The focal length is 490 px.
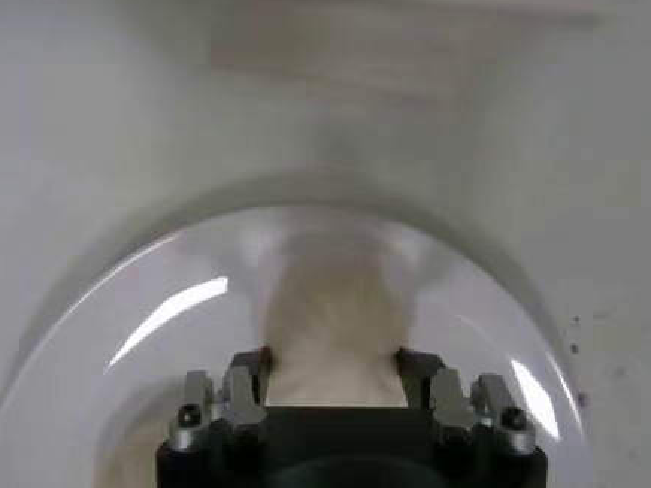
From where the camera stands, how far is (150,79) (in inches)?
11.10

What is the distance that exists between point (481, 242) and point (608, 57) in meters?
0.149

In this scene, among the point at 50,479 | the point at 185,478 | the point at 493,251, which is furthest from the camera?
the point at 493,251

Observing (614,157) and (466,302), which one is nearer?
(466,302)

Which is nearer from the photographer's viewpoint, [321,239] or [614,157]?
[321,239]

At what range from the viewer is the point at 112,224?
0.275 metres

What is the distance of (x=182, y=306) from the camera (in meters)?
0.263

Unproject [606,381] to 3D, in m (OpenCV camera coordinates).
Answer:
(0.174, 0.085, 0.305)

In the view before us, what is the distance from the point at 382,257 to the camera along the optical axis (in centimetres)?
26.9

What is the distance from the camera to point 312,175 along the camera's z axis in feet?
0.950

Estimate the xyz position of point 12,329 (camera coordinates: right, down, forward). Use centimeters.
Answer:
(-17.5, 4.7, 26.6)

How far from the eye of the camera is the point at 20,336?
266mm

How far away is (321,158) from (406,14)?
4.17 inches

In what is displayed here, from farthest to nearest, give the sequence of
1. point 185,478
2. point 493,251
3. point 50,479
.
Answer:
point 493,251
point 50,479
point 185,478

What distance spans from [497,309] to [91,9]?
0.962ft

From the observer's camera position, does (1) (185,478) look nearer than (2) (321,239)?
Yes

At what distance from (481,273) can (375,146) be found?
0.096m

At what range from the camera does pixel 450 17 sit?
0.306 metres

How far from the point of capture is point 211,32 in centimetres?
28.8

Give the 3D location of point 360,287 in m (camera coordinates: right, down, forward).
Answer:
(0.019, 0.023, 0.266)

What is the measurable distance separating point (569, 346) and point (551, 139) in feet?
0.424

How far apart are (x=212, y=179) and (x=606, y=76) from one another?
0.258 m

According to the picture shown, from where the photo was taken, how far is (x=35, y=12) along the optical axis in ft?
0.909
